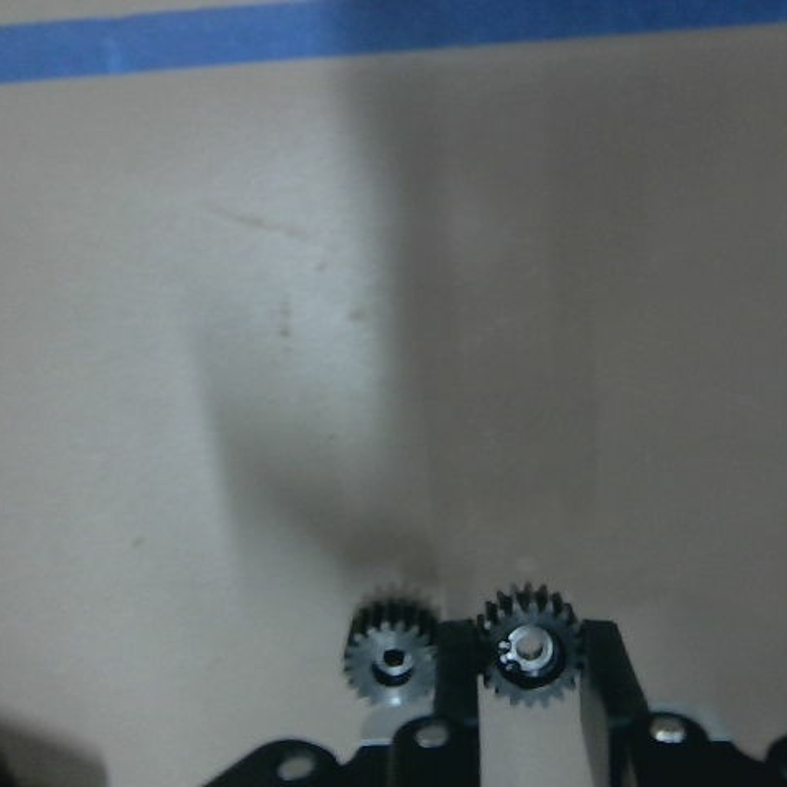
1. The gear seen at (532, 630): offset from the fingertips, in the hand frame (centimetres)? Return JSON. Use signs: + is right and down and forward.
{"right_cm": 0.0, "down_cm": -1.3, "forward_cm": -1.0}
